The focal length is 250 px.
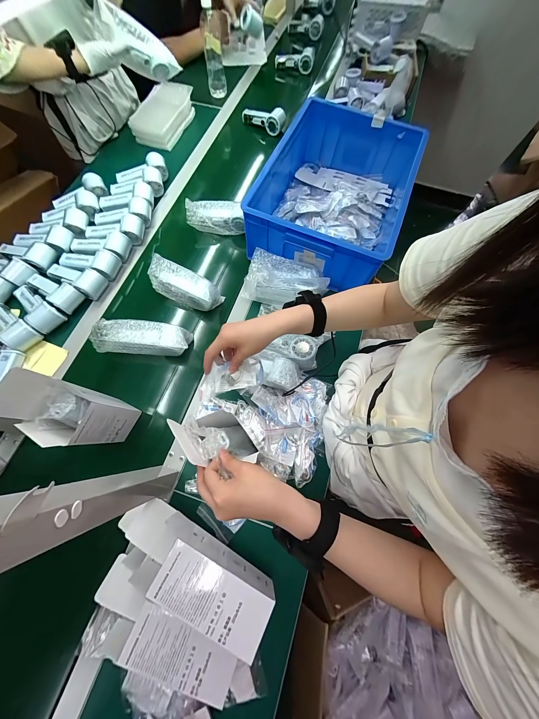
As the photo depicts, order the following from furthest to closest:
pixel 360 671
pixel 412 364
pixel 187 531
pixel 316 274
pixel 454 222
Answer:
pixel 454 222, pixel 360 671, pixel 316 274, pixel 187 531, pixel 412 364

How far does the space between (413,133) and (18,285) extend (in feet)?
3.532

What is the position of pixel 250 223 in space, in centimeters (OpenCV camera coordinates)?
(-4.3, -31.3, 56.6)

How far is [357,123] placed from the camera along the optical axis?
2.199 ft

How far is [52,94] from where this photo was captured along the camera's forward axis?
0.702 meters

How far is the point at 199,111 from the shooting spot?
900 mm

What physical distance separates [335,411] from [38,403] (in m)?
0.479

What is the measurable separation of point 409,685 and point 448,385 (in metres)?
1.012

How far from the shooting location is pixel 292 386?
1.692 feet

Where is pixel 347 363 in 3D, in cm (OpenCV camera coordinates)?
(14.7, 0.8, 46.0)

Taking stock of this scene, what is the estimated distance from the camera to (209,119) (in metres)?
0.935

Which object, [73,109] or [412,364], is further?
[73,109]

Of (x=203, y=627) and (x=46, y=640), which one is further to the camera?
(x=46, y=640)

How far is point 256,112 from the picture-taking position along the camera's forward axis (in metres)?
0.840

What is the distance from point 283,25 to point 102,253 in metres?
1.223

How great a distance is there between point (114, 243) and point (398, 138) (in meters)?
0.806

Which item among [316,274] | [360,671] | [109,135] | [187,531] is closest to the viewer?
[187,531]

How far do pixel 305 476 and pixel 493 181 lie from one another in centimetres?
234.3

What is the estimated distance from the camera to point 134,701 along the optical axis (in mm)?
394

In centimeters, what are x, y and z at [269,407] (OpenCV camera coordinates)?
(0.1, 10.4, 52.8)

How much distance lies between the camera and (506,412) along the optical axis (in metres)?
0.178

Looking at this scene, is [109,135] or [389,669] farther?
[109,135]

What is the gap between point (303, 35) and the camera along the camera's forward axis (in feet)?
3.430
